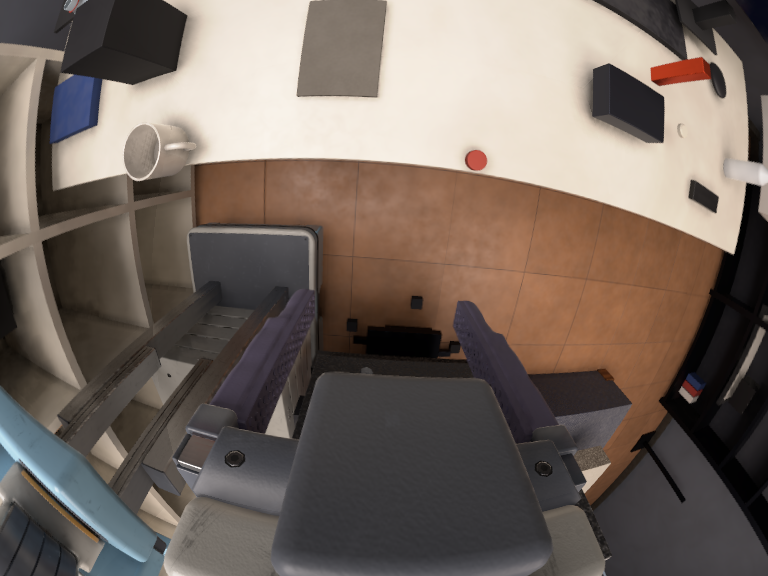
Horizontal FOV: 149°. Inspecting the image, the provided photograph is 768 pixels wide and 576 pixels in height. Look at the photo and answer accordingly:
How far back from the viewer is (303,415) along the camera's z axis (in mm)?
580

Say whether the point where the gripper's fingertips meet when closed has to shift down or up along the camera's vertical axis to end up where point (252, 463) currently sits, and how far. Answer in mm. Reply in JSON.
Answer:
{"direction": "down", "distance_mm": 24}

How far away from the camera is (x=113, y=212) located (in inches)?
25.18

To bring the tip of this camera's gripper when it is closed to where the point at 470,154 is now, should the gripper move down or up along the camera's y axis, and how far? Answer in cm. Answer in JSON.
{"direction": "up", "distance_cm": 22.1}

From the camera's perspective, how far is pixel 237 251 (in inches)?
40.30

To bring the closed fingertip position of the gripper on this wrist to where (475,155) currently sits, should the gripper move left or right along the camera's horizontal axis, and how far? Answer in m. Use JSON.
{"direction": "right", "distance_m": 0.143}

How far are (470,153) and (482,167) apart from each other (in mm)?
30

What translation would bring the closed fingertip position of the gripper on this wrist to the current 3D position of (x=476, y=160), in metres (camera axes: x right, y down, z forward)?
(0.145, -0.212, 0.253)

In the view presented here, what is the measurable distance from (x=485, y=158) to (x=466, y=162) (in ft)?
0.104

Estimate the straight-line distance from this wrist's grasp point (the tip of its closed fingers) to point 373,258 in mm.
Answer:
1108

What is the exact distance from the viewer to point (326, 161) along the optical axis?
1110 mm

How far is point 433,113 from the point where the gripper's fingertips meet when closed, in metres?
0.382

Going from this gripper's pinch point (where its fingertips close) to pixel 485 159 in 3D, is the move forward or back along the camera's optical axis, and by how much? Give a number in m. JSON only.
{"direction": "forward", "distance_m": 0.252}

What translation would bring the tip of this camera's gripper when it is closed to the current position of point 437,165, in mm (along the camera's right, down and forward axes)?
(85, -207, 272)

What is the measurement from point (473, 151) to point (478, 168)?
0.028m

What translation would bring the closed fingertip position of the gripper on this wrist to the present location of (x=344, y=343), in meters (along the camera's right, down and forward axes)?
(-0.195, 0.261, 1.261)

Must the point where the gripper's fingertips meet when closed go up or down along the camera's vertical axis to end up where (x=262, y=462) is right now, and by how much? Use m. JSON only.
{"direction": "down", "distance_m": 0.024}

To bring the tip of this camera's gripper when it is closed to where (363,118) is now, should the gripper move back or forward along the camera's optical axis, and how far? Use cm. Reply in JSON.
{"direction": "forward", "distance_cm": 24.4}

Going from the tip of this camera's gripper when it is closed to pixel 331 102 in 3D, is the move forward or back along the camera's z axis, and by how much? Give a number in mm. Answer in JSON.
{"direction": "forward", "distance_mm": 232}

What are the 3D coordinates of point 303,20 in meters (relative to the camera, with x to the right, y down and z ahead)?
(-0.135, -0.448, 0.339)
